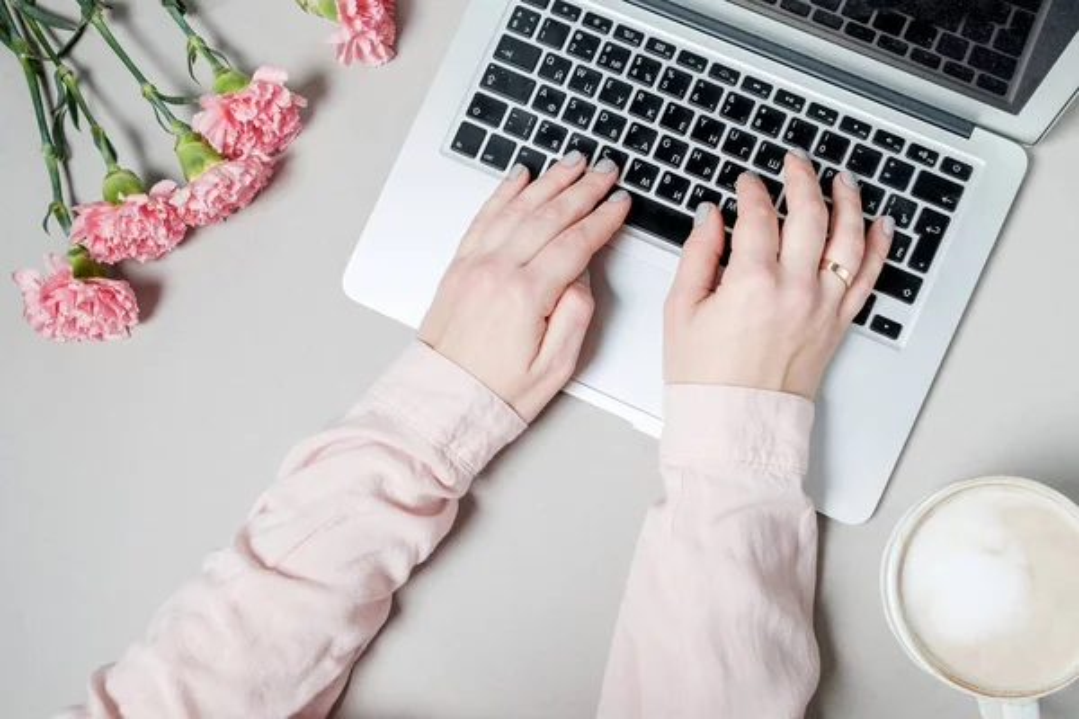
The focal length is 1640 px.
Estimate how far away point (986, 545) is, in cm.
82.6
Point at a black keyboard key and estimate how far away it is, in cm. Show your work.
Location: (659, 220)
Endpoints: (630, 205), (689, 232)
Apparent span = sqrt((689 - 630)^2 + (232 - 205)^2) = 65 px
Real span ≈ 3.6 cm
Depth = focal length * real span / apparent span = 1640 * 3.6 / 65 = 90.8 cm
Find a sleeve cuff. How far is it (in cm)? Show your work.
Location: (448, 407)
Endpoints: (391, 367), (504, 446)
Apparent span = sqrt((504 - 391)^2 + (446 - 367)^2) = 138 px
Real span ≈ 7.5 cm
Depth = focal length * real span / apparent span = 1640 * 7.5 / 138 = 89.1 cm
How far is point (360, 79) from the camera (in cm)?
95.8
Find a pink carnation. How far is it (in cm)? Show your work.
Location: (76, 304)
Endpoints: (11, 277), (137, 319)
Apparent span = sqrt((137 - 11)^2 + (319 - 277)^2) = 133 px
Real span ≈ 7.4 cm
Depth = focal length * real span / apparent span = 1640 * 7.4 / 133 = 91.2 cm
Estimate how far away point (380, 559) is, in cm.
87.9
